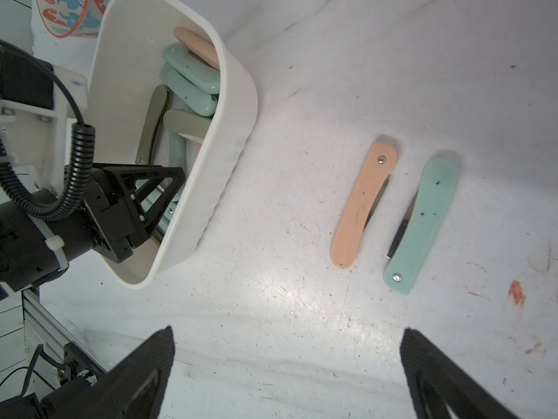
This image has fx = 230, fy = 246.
The distance between the lens and the storage box @ (215, 163) is 19.9 centimeters.
The estimated depth of the spot at (294, 166) from the camera is 21.7 centimeters.
The front-to-back separation from the spot at (487, 119) back to the spot at (101, 61) is 8.6 centimeters.
The depth gap between the spot at (178, 371) and the farther spot at (24, 350) is 25.2 centimeters.
